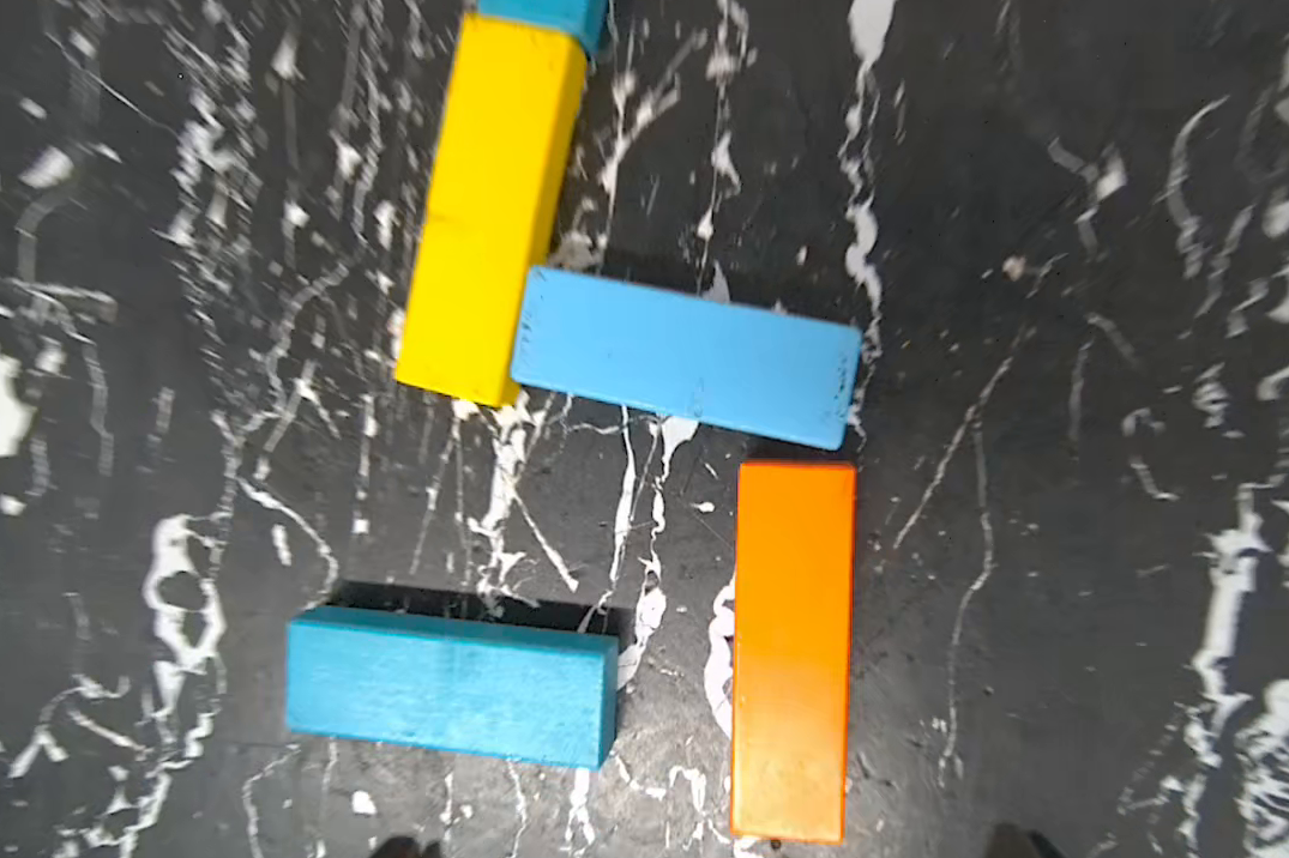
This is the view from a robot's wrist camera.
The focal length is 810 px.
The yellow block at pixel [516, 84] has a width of 0.03 metres.
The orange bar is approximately 0.03 metres in width.
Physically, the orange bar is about 0.09 metres in length.
